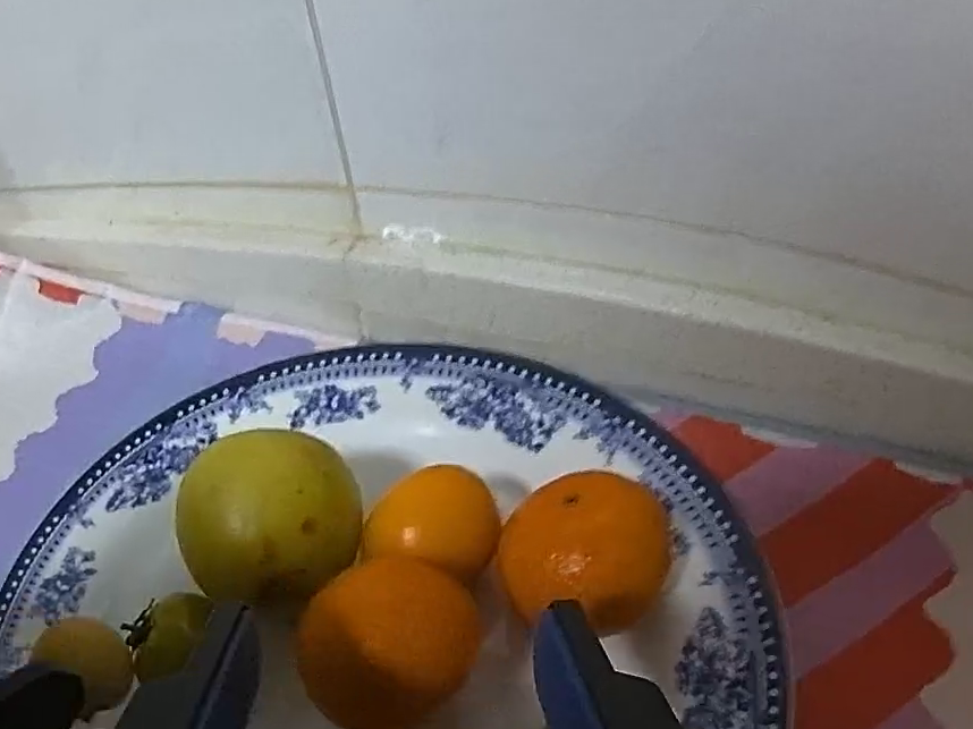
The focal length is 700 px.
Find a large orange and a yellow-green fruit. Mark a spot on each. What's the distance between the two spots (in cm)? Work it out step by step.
Large orange: at (591, 536), depth ≈ 15.0 cm
Yellow-green fruit: at (270, 506), depth ≈ 16.0 cm
Offset in the image plane ≈ 7.3 cm
Depth offset = 16.0 − 15.0 = 1.0 cm
Straight-line distance = √(offset in the image plane² + depth offset²) = √(7.3² + 1.0²) = 7.4 cm
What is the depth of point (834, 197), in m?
0.152
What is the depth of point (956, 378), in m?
0.151
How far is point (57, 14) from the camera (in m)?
0.213
